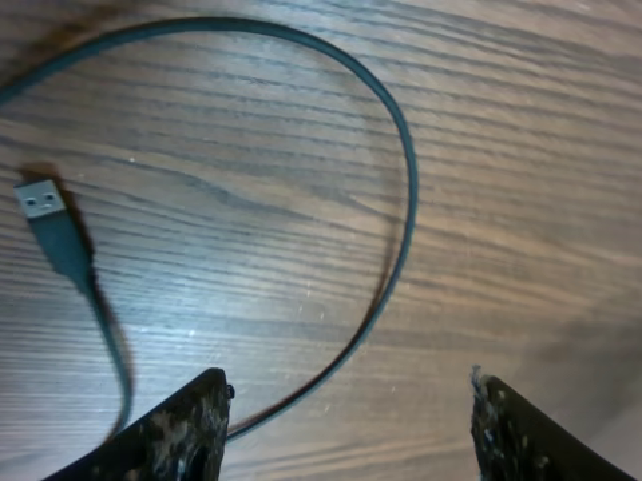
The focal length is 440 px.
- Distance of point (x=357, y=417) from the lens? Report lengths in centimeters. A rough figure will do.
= 27
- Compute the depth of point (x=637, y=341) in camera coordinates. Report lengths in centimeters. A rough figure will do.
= 31
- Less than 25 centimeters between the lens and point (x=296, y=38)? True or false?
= True
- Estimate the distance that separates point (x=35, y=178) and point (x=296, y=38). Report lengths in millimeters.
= 111
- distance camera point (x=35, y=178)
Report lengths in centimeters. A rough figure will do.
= 17
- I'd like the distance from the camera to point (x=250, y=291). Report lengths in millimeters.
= 213
